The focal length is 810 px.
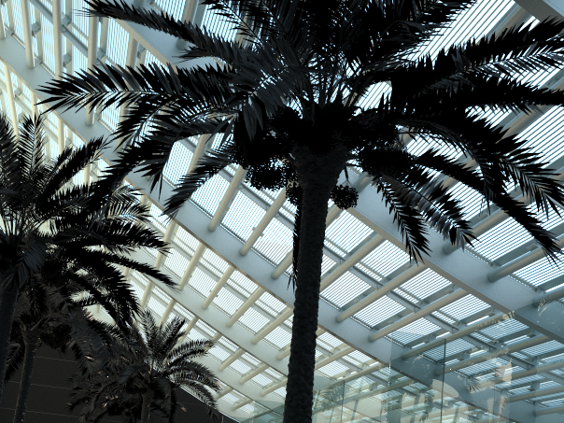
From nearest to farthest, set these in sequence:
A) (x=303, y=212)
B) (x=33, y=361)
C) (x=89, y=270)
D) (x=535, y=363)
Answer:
(x=535, y=363), (x=303, y=212), (x=89, y=270), (x=33, y=361)

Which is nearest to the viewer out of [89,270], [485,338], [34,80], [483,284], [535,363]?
[535,363]

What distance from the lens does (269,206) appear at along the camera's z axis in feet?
56.6

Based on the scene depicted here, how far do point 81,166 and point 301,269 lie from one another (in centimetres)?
712

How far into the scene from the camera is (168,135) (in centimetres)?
674

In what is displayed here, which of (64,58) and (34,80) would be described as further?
(34,80)

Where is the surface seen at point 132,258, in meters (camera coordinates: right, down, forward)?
(-4.67, 1.46, 25.41)

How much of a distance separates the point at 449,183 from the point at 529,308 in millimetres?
6806

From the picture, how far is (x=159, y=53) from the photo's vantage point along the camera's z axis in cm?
1429

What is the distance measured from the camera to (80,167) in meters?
13.8

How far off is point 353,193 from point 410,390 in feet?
7.93

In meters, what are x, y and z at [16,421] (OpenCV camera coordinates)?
(-5.82, 4.57, 17.26)

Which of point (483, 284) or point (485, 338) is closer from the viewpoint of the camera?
point (485, 338)

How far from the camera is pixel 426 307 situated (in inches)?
663

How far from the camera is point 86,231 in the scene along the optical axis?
39.5 feet

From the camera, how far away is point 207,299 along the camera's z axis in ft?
80.1

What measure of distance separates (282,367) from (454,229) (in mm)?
16508

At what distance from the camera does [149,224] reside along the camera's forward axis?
22874 millimetres

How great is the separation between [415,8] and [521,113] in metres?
3.86

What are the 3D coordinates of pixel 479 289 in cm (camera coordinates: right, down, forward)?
(347, 138, 1432)

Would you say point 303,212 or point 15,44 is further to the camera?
point 15,44

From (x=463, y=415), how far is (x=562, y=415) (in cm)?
144

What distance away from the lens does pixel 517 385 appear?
585 cm
